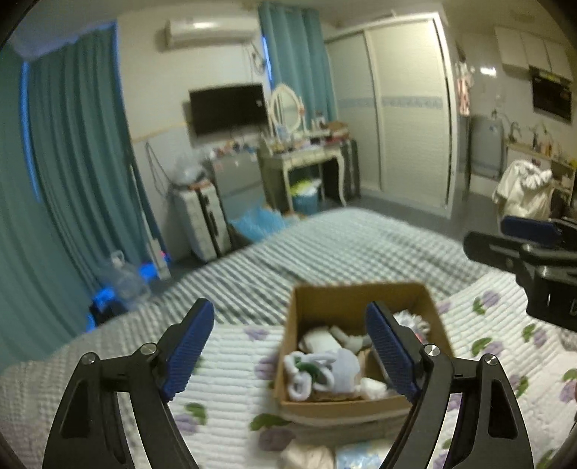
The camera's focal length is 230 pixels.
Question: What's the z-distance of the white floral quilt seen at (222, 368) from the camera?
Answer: 12.5 inches

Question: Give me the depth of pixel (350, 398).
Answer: 10.2 inches

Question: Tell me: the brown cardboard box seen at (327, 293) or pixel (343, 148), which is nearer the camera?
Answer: The brown cardboard box seen at (327, 293)

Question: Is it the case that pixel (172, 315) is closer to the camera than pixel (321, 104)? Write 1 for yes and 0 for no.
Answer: 1

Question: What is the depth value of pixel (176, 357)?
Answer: 2.8 inches

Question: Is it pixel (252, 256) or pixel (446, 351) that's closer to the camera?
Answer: Pixel (446, 351)

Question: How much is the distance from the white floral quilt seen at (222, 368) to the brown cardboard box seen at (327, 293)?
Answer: 8.2 inches

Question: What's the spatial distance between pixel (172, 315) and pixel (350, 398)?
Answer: 14.5 inches

